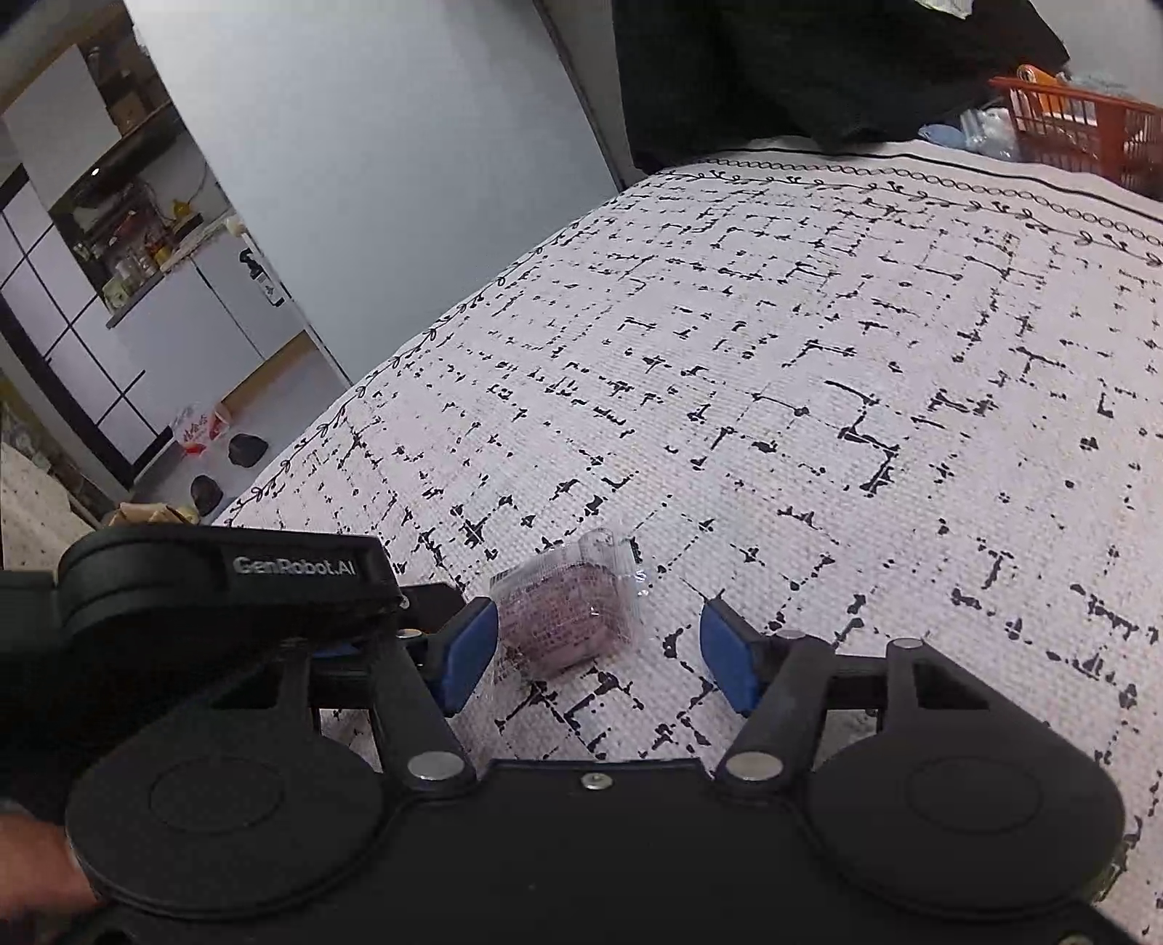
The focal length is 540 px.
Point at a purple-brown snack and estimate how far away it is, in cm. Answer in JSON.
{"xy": [564, 615], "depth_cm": 16.2}
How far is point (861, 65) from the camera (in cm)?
30.4
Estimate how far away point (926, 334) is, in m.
0.194
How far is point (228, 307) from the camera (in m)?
1.909
